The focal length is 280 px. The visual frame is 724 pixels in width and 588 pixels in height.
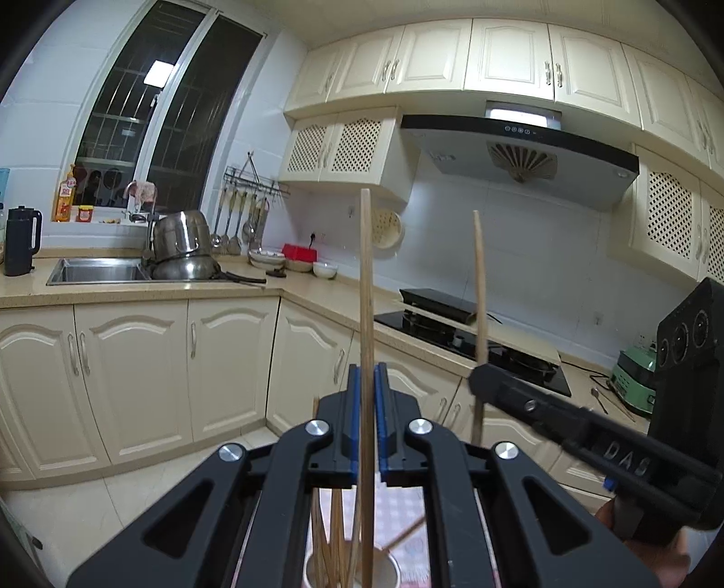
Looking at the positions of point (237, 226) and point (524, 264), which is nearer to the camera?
point (524, 264)

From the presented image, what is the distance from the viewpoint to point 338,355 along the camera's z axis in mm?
1015

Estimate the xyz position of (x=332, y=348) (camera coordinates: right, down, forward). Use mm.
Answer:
(-120, 171, 1029)

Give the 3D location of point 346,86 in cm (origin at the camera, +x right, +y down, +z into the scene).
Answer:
(-9.2, -111.0, 111.4)

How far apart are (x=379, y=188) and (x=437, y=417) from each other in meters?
1.02

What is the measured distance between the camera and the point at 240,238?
4.900ft

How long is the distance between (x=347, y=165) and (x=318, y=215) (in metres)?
0.57

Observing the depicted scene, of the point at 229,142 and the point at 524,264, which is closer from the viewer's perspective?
the point at 524,264

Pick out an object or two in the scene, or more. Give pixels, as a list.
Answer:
- cup [389,572]

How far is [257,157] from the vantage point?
139.0 centimetres

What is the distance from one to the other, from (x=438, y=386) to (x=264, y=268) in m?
1.11

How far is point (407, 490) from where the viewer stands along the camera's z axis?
36.1cm

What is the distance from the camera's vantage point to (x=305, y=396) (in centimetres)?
113.1

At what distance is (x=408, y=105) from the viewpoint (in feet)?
3.45

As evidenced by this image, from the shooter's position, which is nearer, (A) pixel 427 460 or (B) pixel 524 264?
(A) pixel 427 460

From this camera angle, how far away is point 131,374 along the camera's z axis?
67.0 centimetres

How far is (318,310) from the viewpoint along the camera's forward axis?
1056 mm

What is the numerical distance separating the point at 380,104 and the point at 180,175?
110.5cm
